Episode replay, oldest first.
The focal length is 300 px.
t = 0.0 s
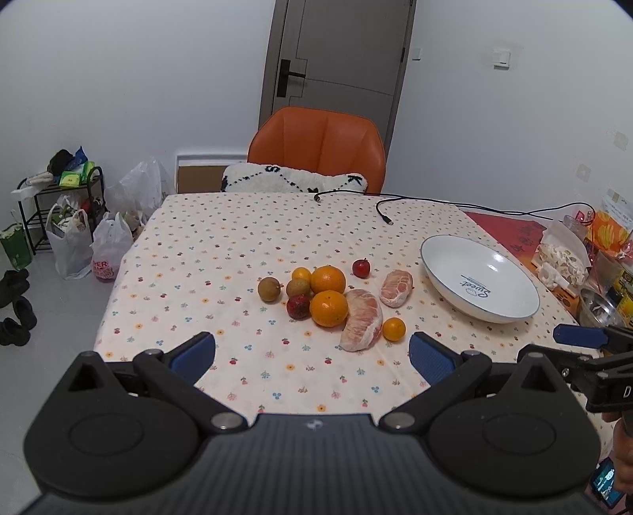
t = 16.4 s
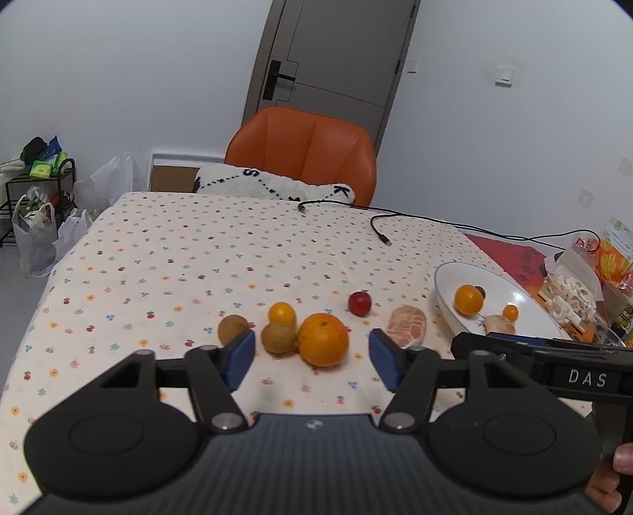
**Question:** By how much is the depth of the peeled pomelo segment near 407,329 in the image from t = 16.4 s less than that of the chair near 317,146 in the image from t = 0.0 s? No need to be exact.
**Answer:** 75 cm

